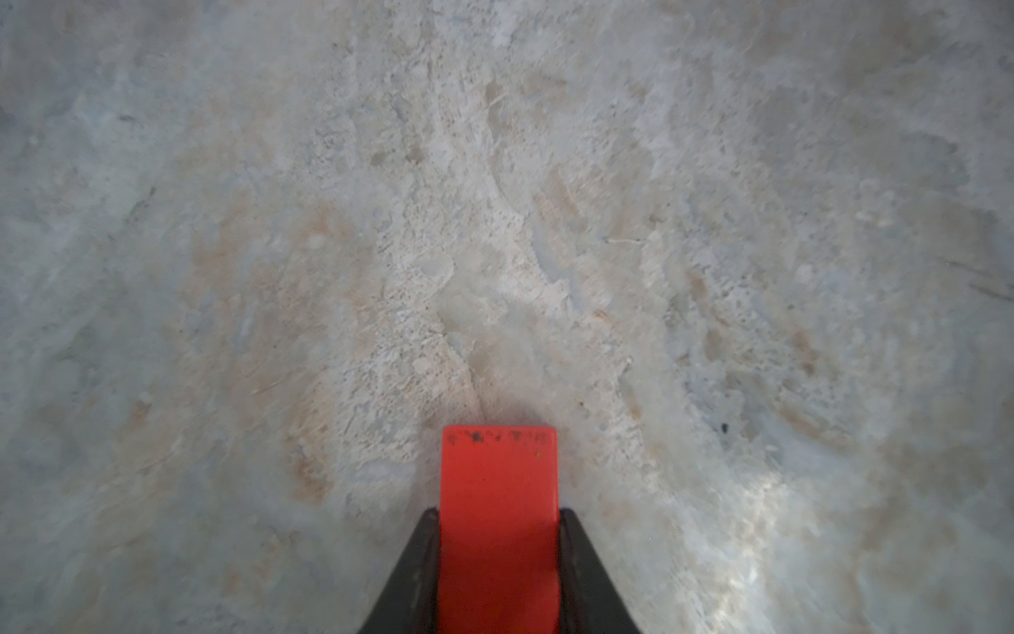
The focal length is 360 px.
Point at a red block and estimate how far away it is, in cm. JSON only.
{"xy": [498, 586], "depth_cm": 8.5}
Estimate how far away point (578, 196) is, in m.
0.118
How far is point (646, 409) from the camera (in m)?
0.105
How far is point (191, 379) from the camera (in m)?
0.116
